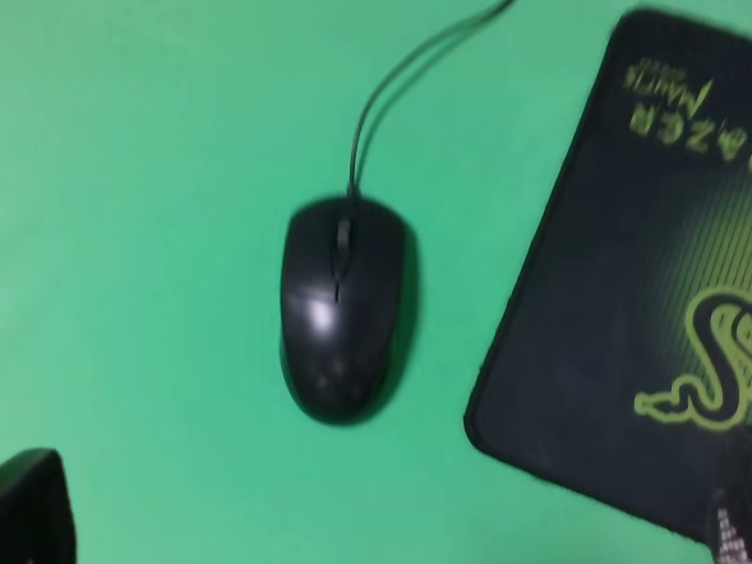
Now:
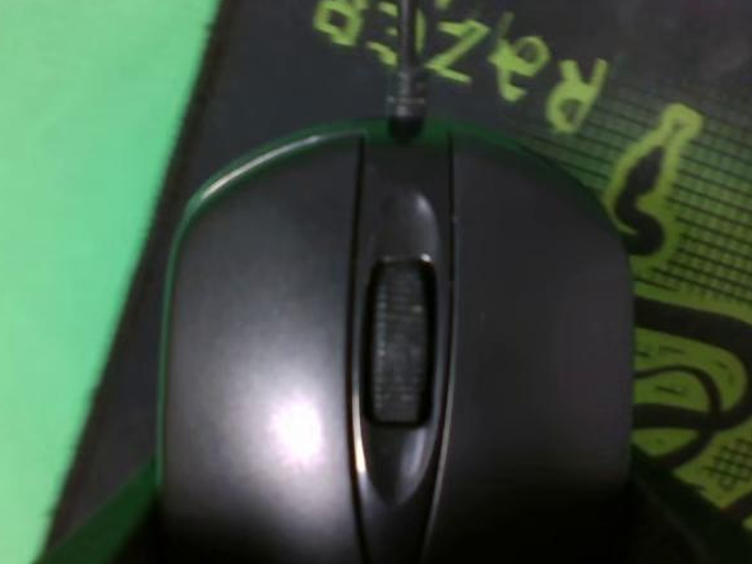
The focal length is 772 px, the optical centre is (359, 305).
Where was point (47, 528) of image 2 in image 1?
[476, 383]
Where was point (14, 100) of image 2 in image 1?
[486, 159]
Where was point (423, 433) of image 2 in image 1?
moved
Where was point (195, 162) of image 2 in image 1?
[574, 188]
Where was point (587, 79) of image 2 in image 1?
out of view
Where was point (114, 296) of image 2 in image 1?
[525, 254]
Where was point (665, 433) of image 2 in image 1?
out of view
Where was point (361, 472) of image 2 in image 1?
moved
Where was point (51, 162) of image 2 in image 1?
[501, 188]
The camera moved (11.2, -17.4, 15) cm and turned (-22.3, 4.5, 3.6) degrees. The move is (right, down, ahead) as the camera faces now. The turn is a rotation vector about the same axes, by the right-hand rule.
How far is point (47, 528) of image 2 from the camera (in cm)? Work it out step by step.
Same point in image 1: (476, 383)
Lens distortion: small
Corrected for the turn = (476, 383) rotated by (22.3, -4.5, -3.6) degrees = (412, 71)
Shift in y = 71 - 528 = -457 px
Pixels from centre = 71 - 305 = -234 px
Depth = (focal length × move down - pixels from centre × move ahead) / shift = (772 × (-17.4) - (-234) × 15) / (-457) = (-13432.8 - (-3510)) / (-457) = -9922.8 / (-457) = 21.7 cm
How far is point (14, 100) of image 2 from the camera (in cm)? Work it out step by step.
Same point in image 1: (486, 159)
Lens distortion: small
Corrected for the turn = (486, 159) rotated by (22.3, -4.5, -3.6) degrees = (419, -200)
Shift in x = 419 - 14 = 405 px
Pixels from centre = 419 - 359 = 60 px
Depth = (focal length × move right - pixels from centre × move ahead) / shift = (772 × 11.2 - 60 × 15) / 405 = (8646.4 - 900) / 405 = 7746.4 / 405 = 19.1 cm
